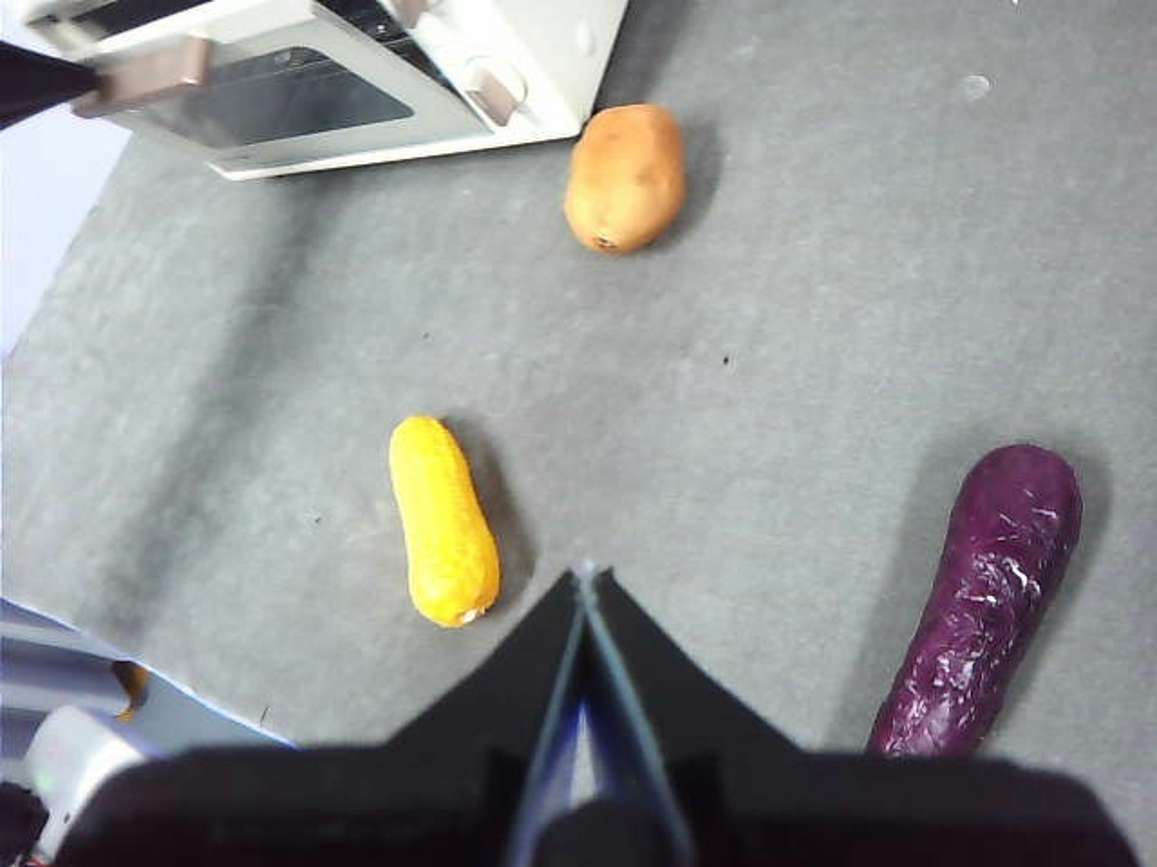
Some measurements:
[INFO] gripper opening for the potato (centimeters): 6
